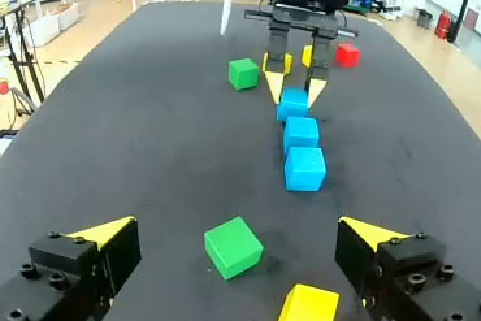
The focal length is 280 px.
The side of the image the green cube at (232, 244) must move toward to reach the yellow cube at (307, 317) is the right.
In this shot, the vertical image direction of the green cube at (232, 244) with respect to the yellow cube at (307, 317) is up.
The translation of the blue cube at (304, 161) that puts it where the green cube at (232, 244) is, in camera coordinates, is 61 millimeters left, 47 millimeters down and 67 millimeters back.
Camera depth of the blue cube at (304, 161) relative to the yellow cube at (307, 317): farther.
